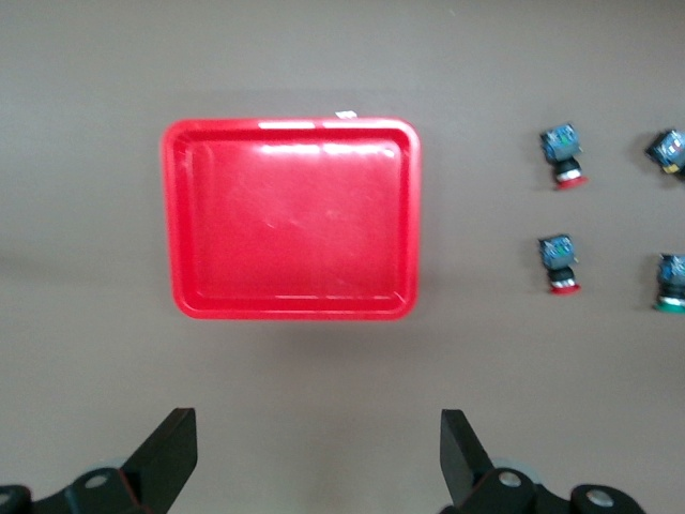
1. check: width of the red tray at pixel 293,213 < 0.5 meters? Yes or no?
yes
